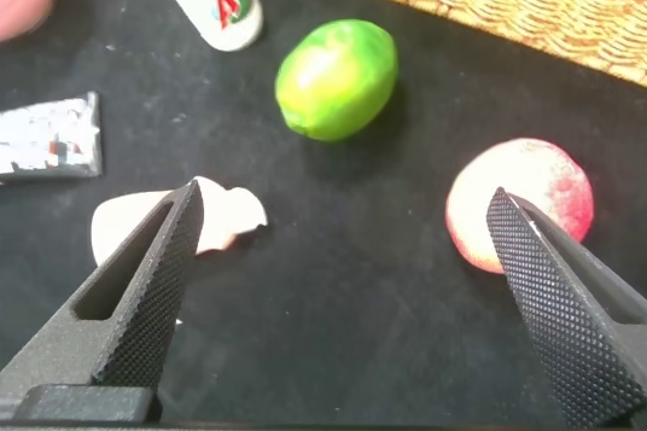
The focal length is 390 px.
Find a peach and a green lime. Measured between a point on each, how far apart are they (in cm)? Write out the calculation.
Peach: at (526, 166), depth ~ 18.4 cm
Green lime: at (336, 79), depth ~ 22.2 cm
Offset in the image plane ~ 10.3 cm
Depth offset = 22.2 - 18.4 = 3.8 cm
Straight-line distance = sqrt(offset in the image plane**2 + depth offset**2) = sqrt(10.3**2 + 3.8**2) = 11.0 cm
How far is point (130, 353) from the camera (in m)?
0.080
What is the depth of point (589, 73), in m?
0.246
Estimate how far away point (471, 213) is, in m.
0.198
